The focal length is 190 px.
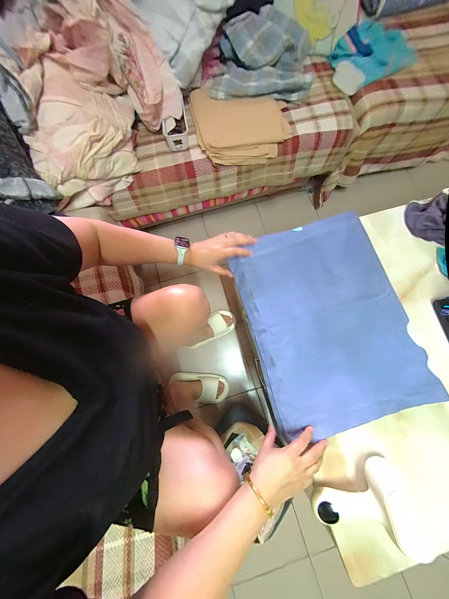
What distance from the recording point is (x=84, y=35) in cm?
52.8

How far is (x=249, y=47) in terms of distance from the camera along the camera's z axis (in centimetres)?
70.9

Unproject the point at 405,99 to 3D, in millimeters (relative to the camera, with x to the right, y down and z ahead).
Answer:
(676, -746, 725)

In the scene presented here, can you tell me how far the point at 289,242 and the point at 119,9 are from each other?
2.647 ft

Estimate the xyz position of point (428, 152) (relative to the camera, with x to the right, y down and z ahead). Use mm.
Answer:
(1037, -745, 985)

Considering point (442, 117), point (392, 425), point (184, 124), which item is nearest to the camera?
point (392, 425)

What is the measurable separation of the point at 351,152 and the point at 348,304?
2.460 ft

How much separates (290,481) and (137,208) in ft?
2.996

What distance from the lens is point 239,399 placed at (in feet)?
2.761

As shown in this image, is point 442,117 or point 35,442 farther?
point 442,117

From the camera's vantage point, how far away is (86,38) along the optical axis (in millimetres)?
532

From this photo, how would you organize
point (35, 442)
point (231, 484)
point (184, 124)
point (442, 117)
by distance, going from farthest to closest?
point (442, 117)
point (184, 124)
point (231, 484)
point (35, 442)

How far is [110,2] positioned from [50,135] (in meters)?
0.404

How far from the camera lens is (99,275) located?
0.600 meters

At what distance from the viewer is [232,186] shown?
771mm

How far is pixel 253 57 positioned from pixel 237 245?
2.665ft

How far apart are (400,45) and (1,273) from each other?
4.719 feet

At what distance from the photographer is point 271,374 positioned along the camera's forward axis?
45.5 centimetres

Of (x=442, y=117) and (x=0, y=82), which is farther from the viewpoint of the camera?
(x=442, y=117)

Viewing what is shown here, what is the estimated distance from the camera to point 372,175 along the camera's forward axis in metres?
1.070

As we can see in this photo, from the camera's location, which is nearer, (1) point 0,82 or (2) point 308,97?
(1) point 0,82

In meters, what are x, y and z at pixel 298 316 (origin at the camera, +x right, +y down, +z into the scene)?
(0.180, 0.042, 0.475)

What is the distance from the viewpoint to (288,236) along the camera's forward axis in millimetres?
527
